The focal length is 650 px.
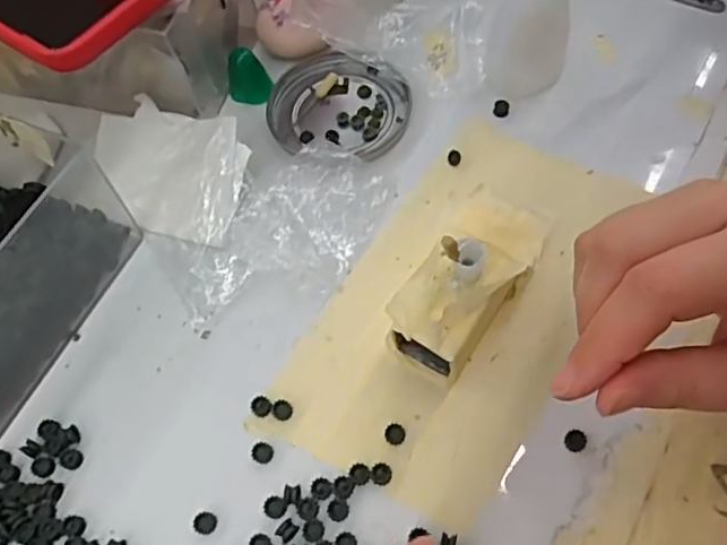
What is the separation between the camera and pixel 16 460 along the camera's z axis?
28.8 centimetres

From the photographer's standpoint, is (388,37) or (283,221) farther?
(388,37)

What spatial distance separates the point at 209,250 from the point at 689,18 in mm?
314

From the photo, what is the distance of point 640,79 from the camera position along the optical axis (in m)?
0.364

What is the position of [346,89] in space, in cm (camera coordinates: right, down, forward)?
(-1.0, -10.7, 37.9)

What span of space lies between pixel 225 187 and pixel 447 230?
4.52 inches

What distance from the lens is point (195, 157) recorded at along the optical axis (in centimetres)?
34.1

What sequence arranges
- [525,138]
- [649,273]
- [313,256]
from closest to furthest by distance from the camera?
1. [649,273]
2. [313,256]
3. [525,138]

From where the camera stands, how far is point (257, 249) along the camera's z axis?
1.038ft

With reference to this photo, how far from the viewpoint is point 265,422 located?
288 mm

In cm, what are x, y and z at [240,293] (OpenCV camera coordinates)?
(-6.0, 1.0, 31.6)

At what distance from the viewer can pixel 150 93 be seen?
35.7 centimetres

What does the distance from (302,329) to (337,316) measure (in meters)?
0.018

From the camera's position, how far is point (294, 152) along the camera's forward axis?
1.159 ft

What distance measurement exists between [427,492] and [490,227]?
0.117 metres

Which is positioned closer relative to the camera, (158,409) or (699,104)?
(158,409)

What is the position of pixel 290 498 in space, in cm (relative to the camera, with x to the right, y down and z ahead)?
(-3.0, 9.3, 26.8)

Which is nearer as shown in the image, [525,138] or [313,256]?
[313,256]

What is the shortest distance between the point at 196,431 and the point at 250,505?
0.043 metres

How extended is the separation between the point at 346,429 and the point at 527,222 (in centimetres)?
12.1

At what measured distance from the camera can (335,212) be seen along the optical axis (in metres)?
0.328

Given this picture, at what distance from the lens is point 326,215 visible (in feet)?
1.072

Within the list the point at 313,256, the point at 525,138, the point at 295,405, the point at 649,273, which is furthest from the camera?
the point at 525,138
